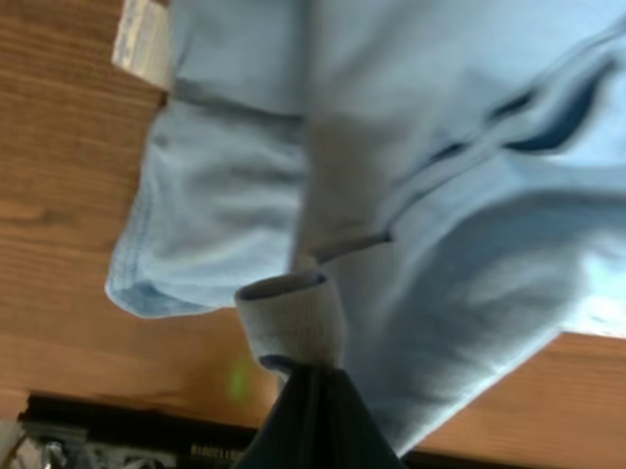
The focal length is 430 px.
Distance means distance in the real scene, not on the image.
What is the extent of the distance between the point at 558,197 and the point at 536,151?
26 mm

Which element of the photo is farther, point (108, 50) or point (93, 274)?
point (93, 274)

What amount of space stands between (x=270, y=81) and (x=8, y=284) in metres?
0.196

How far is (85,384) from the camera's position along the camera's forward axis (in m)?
0.312

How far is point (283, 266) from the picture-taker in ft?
0.598

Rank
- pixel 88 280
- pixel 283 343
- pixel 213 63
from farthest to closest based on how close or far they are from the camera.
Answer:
pixel 88 280
pixel 213 63
pixel 283 343

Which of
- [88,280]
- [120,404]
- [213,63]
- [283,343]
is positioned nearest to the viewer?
[283,343]

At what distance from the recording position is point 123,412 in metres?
0.339

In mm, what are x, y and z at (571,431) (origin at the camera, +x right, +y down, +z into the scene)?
(191, 146, 305)

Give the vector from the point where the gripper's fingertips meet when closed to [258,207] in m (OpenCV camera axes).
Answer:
(-0.022, -0.044, 0.069)

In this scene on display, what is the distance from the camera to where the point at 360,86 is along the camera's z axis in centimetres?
13.7

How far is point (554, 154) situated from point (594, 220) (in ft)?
0.131

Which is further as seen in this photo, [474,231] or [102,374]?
[102,374]

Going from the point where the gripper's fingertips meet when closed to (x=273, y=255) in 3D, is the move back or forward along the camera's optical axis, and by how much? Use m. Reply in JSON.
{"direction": "forward", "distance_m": 0.083}

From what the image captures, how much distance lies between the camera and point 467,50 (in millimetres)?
129

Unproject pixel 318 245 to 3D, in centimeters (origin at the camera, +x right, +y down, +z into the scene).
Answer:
(0.2, 0.4, 16.8)

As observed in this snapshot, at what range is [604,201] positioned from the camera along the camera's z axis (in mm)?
165

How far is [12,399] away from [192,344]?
7.56 inches

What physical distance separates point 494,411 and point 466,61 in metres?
0.252

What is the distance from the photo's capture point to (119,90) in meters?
0.151

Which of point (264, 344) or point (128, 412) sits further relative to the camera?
point (128, 412)

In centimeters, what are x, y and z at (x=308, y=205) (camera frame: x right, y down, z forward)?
(-0.2, -1.1, 16.2)

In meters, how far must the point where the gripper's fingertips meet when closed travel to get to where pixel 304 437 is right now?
0.033

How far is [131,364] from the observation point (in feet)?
0.936

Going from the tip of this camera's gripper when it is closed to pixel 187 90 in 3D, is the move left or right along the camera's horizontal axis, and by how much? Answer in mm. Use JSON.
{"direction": "left", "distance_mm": 44}

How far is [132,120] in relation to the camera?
0.159m

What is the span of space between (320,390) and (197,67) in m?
0.110
